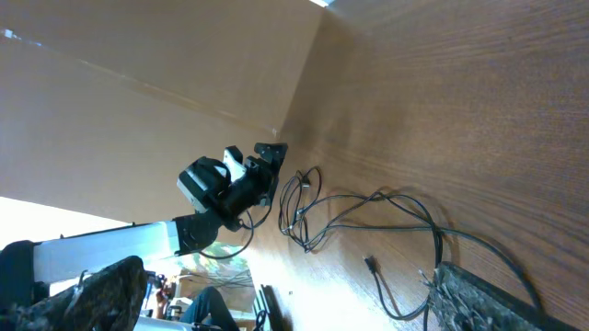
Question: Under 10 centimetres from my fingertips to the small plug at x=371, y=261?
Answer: no

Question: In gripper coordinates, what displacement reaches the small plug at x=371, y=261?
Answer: right 10.2 centimetres, down 20.4 centimetres, forward 22.9 centimetres

